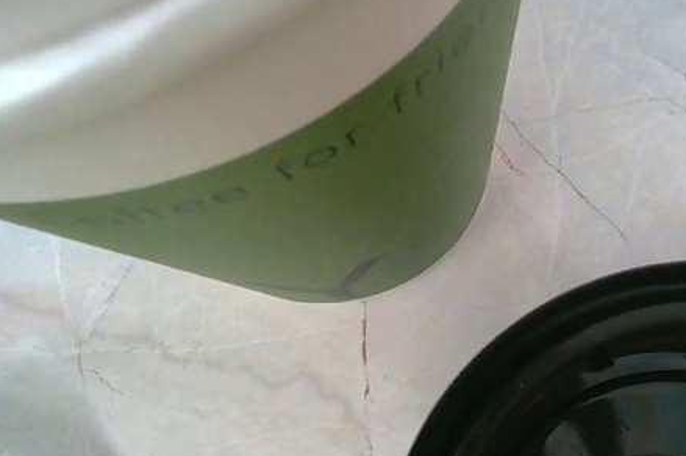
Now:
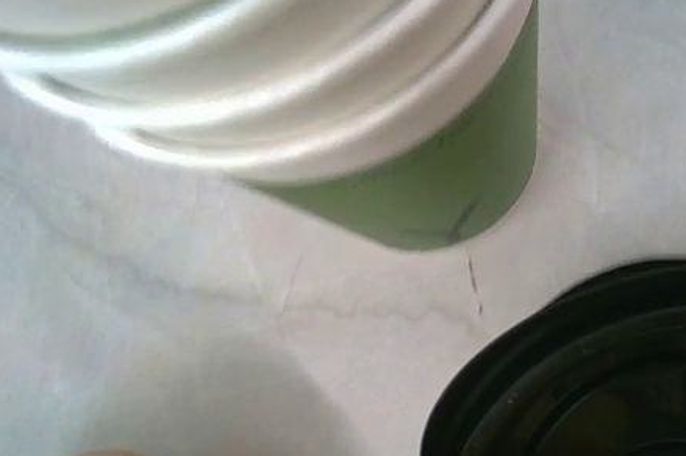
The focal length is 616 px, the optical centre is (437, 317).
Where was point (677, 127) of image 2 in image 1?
[677, 192]
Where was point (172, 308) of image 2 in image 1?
out of view
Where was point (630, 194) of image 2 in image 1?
[599, 271]
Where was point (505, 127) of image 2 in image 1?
[432, 155]
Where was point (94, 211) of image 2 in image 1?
out of view
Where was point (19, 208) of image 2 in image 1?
out of view
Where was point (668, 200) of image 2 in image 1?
hidden
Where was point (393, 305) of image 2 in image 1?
[245, 360]
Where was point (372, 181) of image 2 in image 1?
[126, 219]
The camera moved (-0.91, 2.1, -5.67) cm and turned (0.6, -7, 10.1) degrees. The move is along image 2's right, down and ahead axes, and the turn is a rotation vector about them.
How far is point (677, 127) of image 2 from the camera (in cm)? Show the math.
Match in image 1: (677, 192)
Lens distortion: small
With the camera's turn undone = (677, 192) rotated by (-0.6, 7, -10.1) degrees = (740, 143)
Parallax in x = 740 - 677 = 63 px
Pixels from centre = 740 - 437 = 303 px
Depth = (focal length * move right - pixels from centre * move ahead) / parallax = (616 * (-0.91) - 303 * (-5.67)) / 63 = (-560.56 - (-1718.01)) / 63 = 1157.45 / 63 = 18.4 cm
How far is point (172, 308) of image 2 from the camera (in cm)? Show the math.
Match in image 1: out of view, so can't triangulate
Depth by eye: about 22.0 cm
